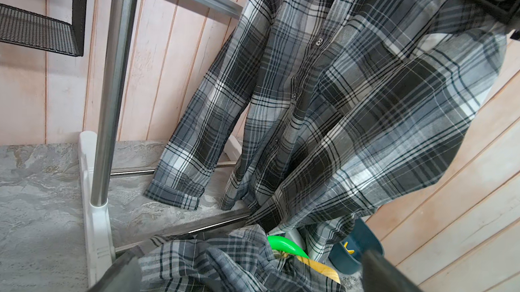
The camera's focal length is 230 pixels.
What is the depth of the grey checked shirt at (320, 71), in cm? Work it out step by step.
Actual size ≈ 37.7 cm
Edge pixels: (237, 27), (459, 146)
Apparent size = √((459 − 237)² + (146 − 27)²) = 252 px
Depth = focal length × actual size / apparent size = 230 × 37.7 / 252 = 34.4 cm
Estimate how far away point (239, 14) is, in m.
0.517
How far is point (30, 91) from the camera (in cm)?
41.7
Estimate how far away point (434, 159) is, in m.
0.283
